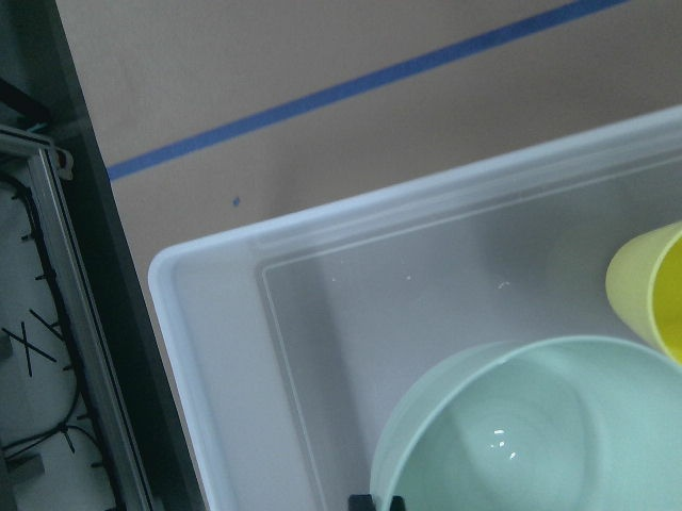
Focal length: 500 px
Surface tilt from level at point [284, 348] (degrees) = 1
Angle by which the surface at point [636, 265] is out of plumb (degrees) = 4
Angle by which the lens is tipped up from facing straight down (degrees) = 10
